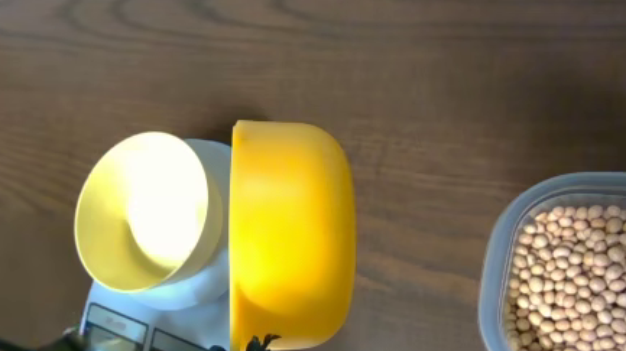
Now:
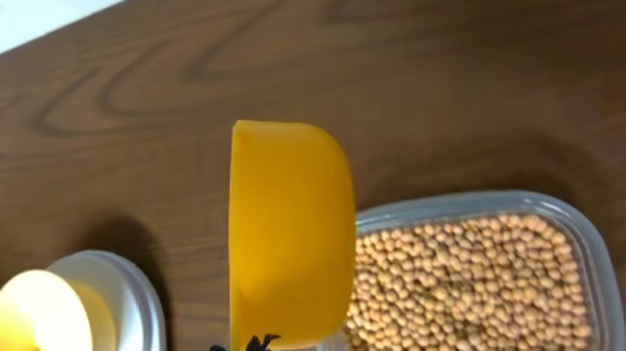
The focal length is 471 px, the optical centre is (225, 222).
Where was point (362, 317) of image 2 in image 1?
[542, 298]
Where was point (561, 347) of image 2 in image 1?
out of view
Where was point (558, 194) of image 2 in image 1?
out of view
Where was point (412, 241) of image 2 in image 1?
out of view
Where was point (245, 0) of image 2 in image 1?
out of view
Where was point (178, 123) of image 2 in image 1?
[358, 38]
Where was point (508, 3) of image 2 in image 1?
out of view
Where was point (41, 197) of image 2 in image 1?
[175, 78]
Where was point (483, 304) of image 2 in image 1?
out of view
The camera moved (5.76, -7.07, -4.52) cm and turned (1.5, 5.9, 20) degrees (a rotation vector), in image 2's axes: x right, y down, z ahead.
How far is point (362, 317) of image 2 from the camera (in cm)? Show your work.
Same point in image 1: (542, 298)
Lens distortion: small
Corrected for the turn = (542, 298) rotated by (-1.5, -5.9, -20) degrees = (485, 207)
Disparity in x = 485 - 362 = 123 px
Pixels from centre = 485 - 225 = 260 px
Depth = (focal length * move right - pixels from centre * move ahead) / disparity = (471 * 5.76 - 260 * (-4.52)) / 123 = (2712.96 - (-1175.2)) / 123 = 3888.16 / 123 = 31.6 cm
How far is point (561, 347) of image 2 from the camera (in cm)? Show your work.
Same point in image 1: out of view, so can't triangulate
Depth by eye ≈ 26.1 cm
